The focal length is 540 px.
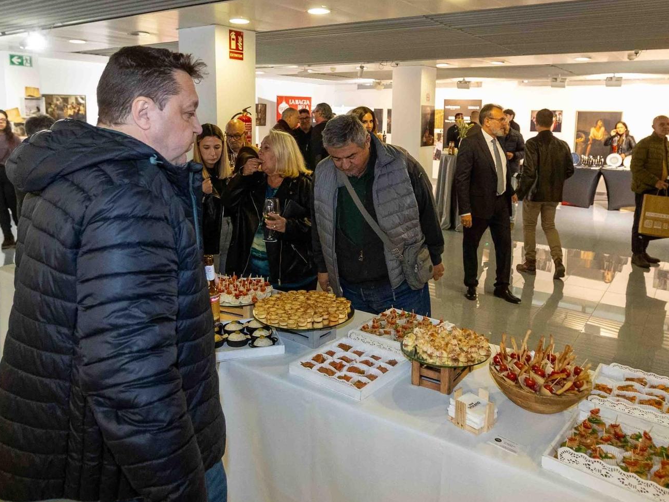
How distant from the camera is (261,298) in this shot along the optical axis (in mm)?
2725

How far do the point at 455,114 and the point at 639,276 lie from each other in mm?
10872

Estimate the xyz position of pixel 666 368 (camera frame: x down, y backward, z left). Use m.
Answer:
(0.86, -3.71, -2.42)

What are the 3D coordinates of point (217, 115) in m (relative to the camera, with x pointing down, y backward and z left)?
(-1.52, -6.28, 1.28)

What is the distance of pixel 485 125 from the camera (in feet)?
17.0

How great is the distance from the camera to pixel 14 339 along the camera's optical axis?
4.36ft

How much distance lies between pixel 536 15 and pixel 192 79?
4.82 m

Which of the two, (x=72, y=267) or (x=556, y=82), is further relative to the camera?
(x=556, y=82)

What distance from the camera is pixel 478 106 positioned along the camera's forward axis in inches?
603

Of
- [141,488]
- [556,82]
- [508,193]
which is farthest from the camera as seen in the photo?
[556,82]

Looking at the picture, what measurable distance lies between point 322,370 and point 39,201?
1.07 metres

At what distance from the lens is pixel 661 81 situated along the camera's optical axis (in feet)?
39.5

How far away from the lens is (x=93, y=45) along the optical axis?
9.13 metres

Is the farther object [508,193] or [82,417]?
[508,193]

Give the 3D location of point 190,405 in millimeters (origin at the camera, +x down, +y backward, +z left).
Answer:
(366, -1369, 334)

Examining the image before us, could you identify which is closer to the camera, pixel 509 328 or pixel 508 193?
pixel 509 328

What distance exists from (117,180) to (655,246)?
27.0 ft

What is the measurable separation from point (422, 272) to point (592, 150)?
41.3 feet

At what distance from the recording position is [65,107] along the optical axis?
39.6 feet

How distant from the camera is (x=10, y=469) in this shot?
4.42 ft

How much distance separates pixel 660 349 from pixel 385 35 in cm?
495

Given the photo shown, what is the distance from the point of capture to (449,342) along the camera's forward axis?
6.25ft

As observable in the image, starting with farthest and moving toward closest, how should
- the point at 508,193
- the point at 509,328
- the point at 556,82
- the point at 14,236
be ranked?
the point at 556,82 > the point at 14,236 > the point at 508,193 > the point at 509,328
